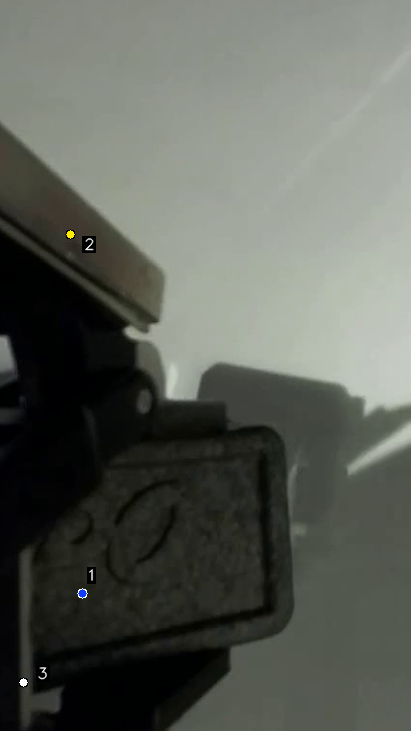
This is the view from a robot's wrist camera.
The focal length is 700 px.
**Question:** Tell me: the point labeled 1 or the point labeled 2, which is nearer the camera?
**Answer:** point labeled 2

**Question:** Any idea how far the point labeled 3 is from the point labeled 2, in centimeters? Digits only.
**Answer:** 6.3

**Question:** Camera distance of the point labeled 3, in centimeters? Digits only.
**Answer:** 9.6

